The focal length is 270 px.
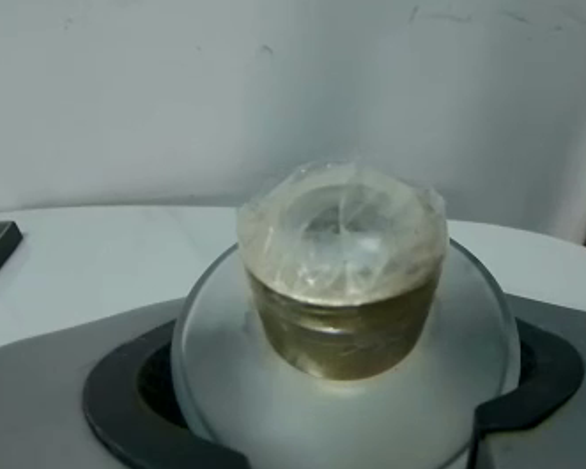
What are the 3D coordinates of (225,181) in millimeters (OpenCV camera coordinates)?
(-73, -55, 285)

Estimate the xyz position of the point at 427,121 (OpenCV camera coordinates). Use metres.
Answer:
(0.164, -0.133, 0.278)

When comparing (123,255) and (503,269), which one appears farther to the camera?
(123,255)

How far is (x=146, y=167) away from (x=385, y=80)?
27.0cm

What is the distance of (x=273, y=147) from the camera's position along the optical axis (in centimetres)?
27.0

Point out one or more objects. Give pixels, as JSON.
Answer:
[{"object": "small container", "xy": [342, 275]}]

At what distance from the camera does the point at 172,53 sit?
0.645 ft

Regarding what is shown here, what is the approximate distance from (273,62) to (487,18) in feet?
0.900

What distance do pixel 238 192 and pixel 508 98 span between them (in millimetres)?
397

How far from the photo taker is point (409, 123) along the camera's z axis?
0.907ft

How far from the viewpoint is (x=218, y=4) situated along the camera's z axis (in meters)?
0.175

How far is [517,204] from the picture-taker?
42.4 cm

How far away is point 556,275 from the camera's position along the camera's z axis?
14.7 cm

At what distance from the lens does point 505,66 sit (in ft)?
0.794

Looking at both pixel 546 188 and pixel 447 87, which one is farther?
pixel 546 188

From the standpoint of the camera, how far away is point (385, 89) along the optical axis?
0.807ft

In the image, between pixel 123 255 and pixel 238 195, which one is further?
pixel 238 195

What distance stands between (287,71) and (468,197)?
344 mm
